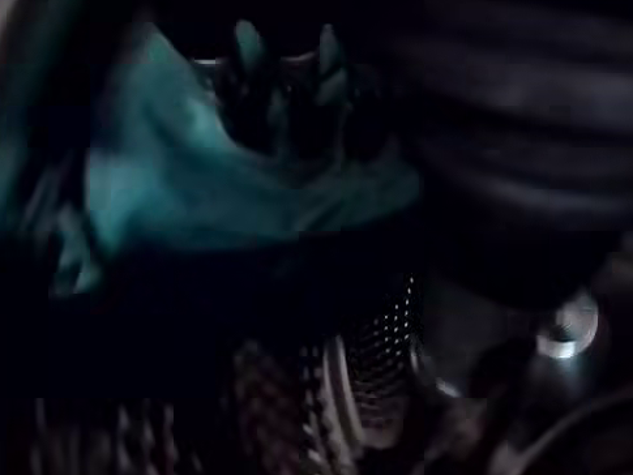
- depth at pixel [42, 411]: 0.11 meters.
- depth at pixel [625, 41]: 0.06 meters.
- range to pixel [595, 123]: 0.05 meters.
